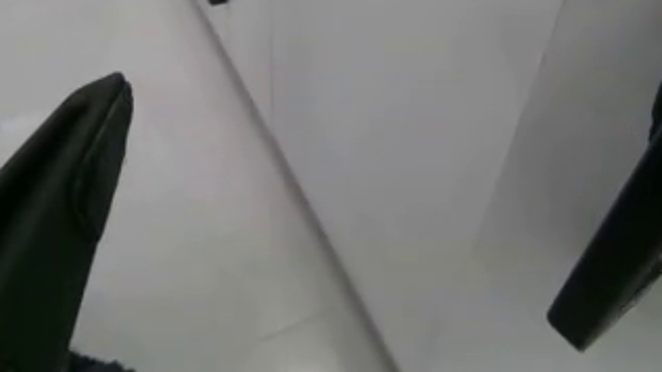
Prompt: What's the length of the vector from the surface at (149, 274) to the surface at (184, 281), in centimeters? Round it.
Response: 4cm.

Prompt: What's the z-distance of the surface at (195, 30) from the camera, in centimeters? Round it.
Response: 99cm.

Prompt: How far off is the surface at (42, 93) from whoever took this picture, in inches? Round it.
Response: 37in.

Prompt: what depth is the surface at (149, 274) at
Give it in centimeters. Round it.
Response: 80cm.

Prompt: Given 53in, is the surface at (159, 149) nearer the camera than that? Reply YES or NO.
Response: YES.

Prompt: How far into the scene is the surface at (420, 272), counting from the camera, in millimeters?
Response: 543mm.

